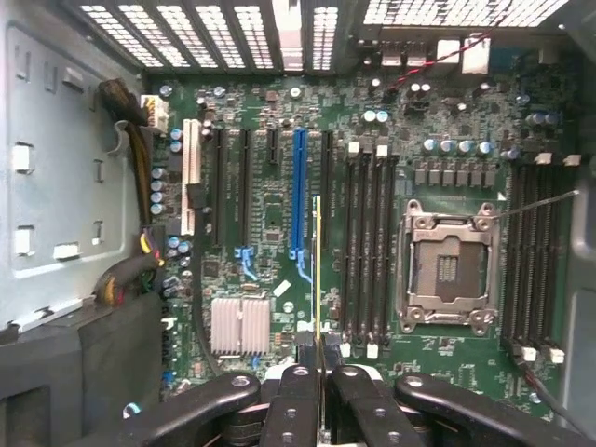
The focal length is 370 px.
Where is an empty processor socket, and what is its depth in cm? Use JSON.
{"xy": [446, 270], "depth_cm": 27.9}
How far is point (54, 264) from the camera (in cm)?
19.0
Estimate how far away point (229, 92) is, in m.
0.281
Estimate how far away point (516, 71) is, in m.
0.271
